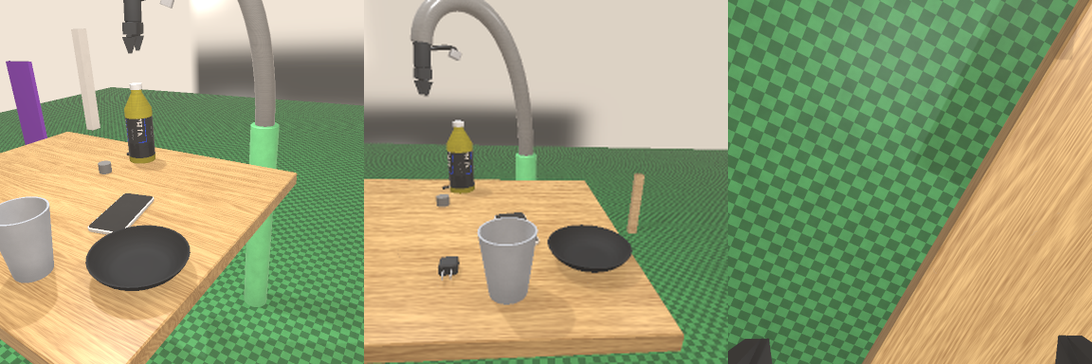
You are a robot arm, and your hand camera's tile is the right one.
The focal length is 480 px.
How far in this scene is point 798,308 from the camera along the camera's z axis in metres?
1.308

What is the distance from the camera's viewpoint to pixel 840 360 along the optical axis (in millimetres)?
1376

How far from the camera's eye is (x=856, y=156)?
3.738 feet

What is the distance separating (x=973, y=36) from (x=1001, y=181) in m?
0.711

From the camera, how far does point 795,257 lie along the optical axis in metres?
1.248

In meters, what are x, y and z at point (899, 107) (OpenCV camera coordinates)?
(-0.025, -0.171, 1.093)

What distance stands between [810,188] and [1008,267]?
2.683 ft

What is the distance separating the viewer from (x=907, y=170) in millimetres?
1151

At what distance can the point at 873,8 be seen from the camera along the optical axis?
1.013 metres

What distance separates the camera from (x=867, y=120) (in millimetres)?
1105

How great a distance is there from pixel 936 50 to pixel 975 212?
0.709 metres

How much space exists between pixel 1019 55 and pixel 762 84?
57.7 cm

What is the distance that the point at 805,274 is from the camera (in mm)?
1267

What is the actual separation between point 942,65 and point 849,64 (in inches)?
8.09

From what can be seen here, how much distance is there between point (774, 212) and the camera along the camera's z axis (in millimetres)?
1199

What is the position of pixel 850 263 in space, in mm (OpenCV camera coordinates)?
(-154, 214, 1252)

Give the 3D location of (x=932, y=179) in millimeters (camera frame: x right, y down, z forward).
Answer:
(55, -5, 1159)

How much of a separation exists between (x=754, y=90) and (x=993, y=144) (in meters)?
0.816
